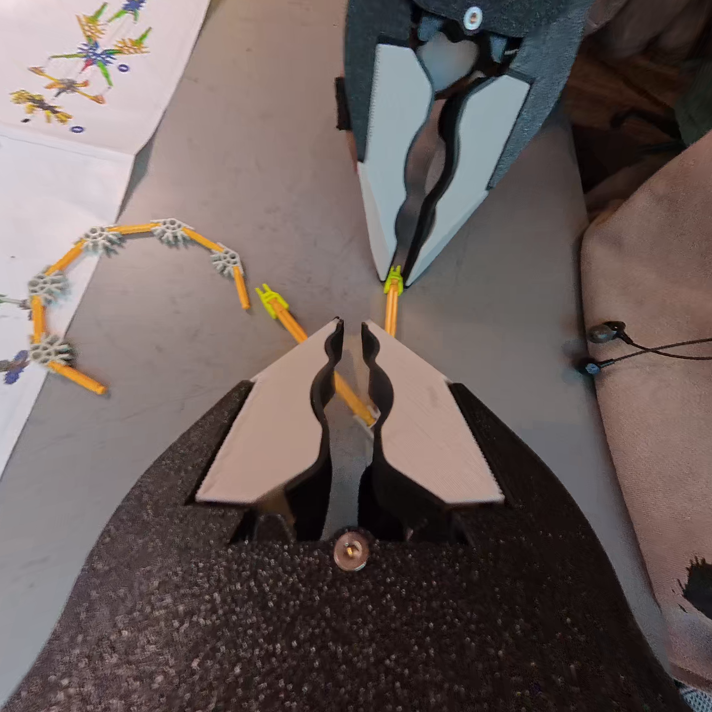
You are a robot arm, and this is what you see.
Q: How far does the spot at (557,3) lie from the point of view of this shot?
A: About 11.2 cm
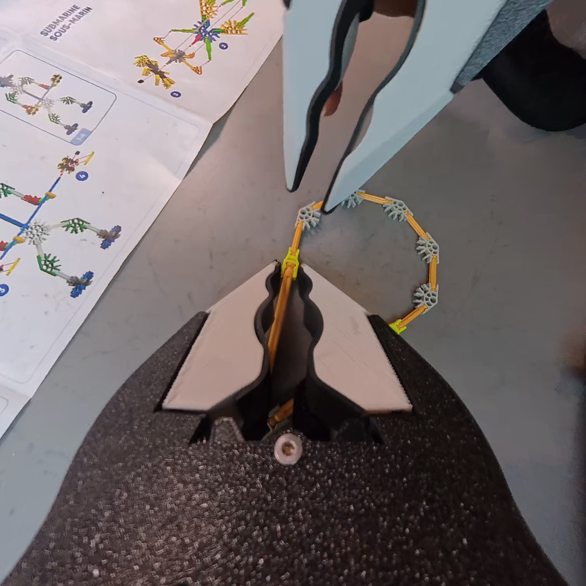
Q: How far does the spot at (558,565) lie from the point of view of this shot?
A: About 13.4 cm
